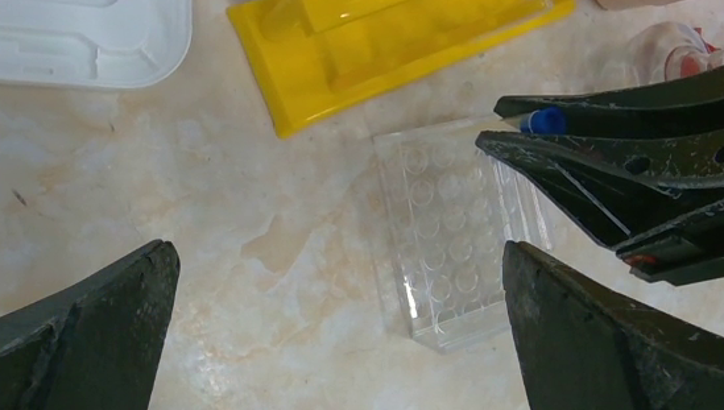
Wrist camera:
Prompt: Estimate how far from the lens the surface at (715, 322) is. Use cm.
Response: It's 48.7 cm away.

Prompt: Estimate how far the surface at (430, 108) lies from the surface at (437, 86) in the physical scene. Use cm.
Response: My estimate is 1.6 cm.

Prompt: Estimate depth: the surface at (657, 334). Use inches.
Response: Estimated at 3.5 in.

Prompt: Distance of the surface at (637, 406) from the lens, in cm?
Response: Somewhere near 8.5 cm.

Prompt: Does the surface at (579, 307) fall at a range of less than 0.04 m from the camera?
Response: no

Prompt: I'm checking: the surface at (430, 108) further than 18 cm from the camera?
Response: yes

